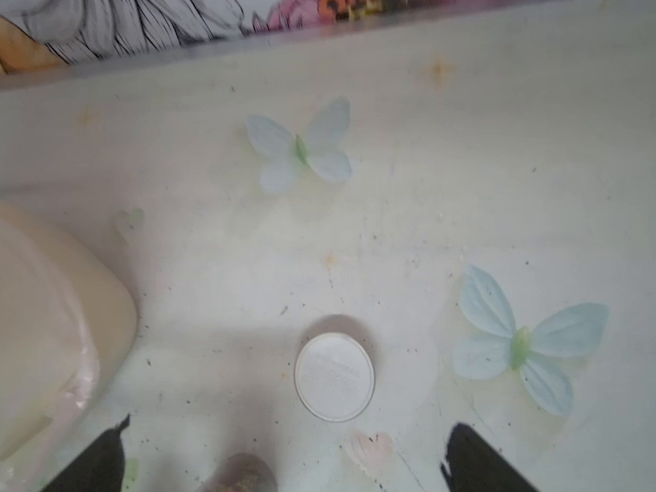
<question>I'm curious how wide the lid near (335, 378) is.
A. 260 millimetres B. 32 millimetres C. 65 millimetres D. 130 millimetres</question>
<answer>C</answer>
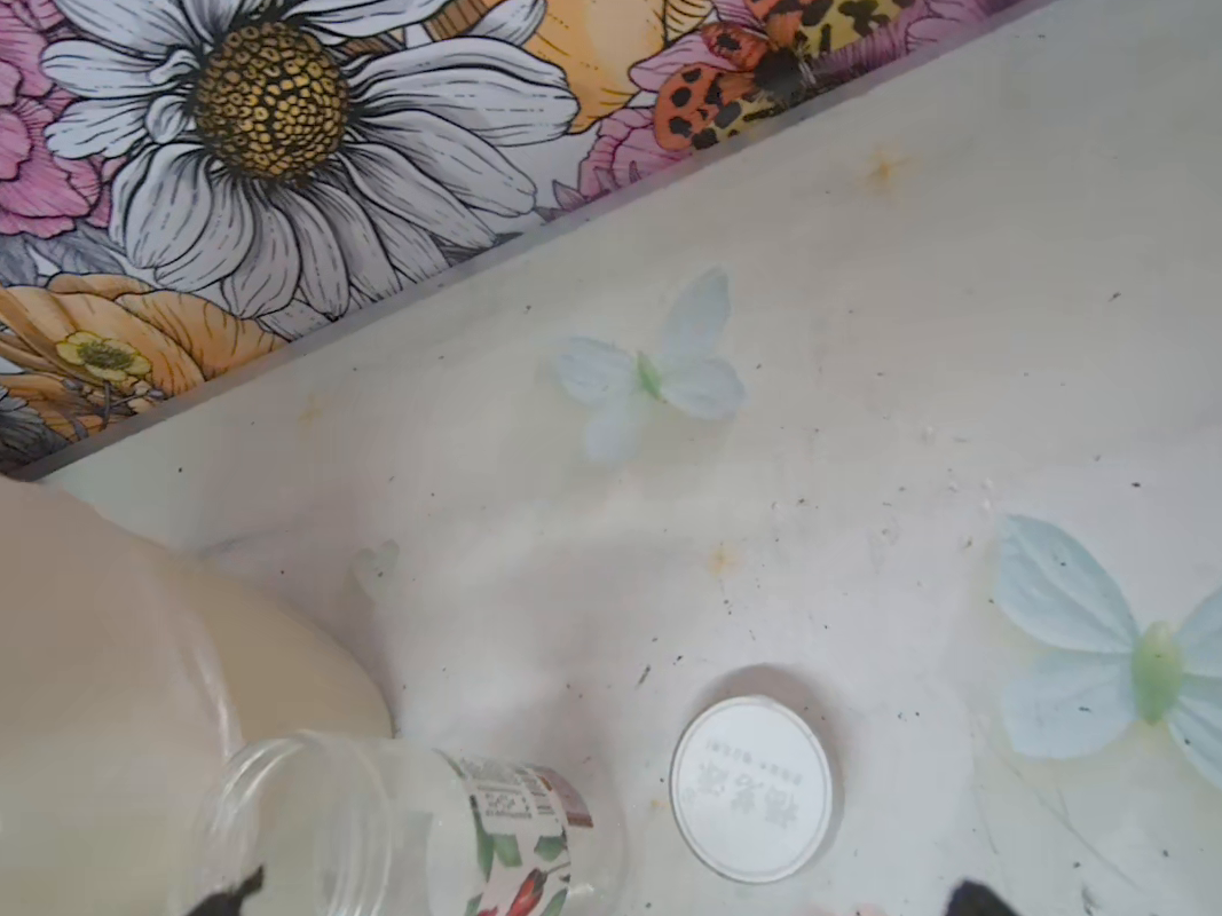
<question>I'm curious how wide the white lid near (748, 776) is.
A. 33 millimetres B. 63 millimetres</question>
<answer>B</answer>
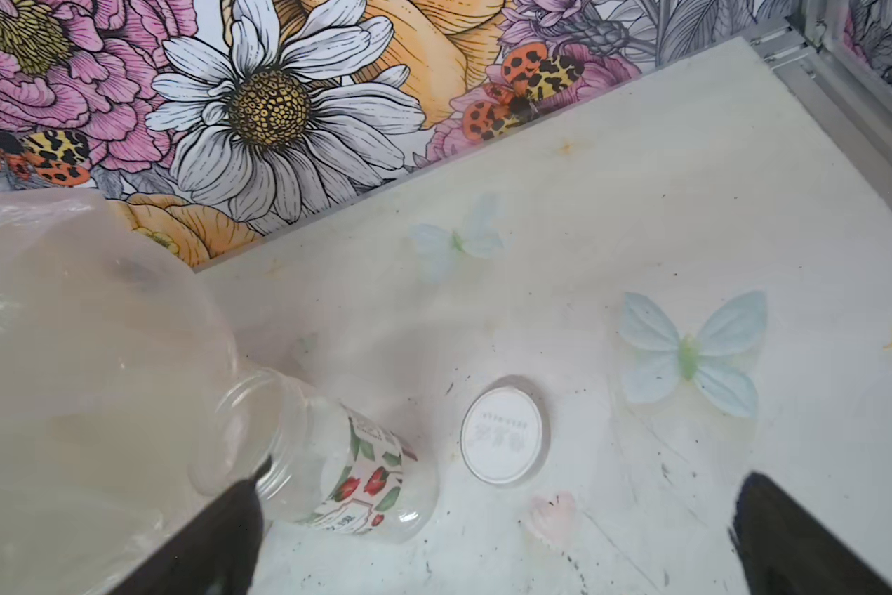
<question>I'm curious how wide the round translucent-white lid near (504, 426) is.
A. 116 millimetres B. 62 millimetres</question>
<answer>B</answer>
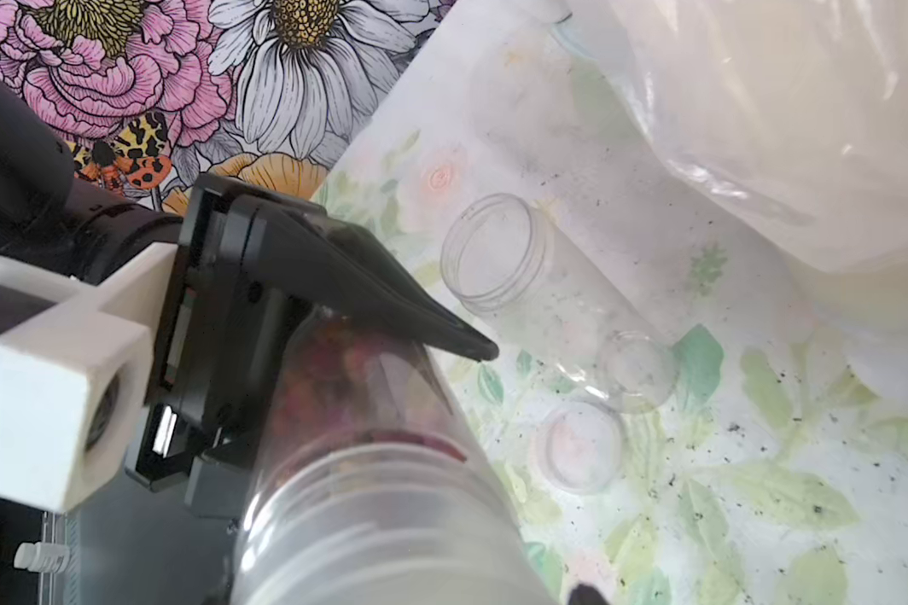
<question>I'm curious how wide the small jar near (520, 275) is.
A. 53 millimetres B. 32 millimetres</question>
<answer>A</answer>
